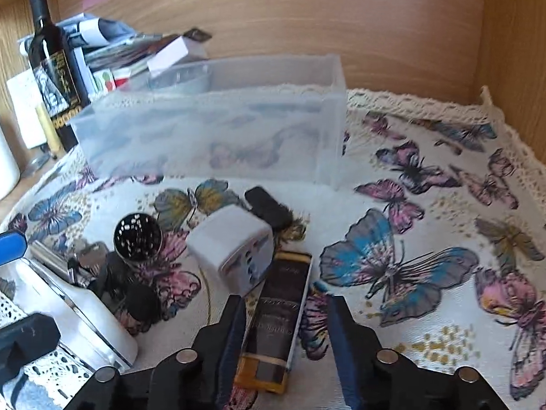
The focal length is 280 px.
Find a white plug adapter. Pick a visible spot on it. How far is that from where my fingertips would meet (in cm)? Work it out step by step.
Where the fingertips would meet: pixel (287, 313), depth ≈ 12.9 cm
White plug adapter: pixel (232, 249), depth ≈ 12.5 cm
Ahead = object depth − fingertip depth = 12.5 − 12.9 = -0.4 cm
Right of the fingertips ≈ -2.5 cm
Down from the fingertips ≈ -3.1 cm
Straight-line distance = √(ahead² + right² + down²) = √((-0.4)² + (-2.5)² + (-3.1)²) = 4.0 cm
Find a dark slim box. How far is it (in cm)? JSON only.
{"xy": [278, 313], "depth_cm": 12.8}
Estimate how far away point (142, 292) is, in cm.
13.3
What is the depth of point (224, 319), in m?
0.098
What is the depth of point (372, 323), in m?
0.130
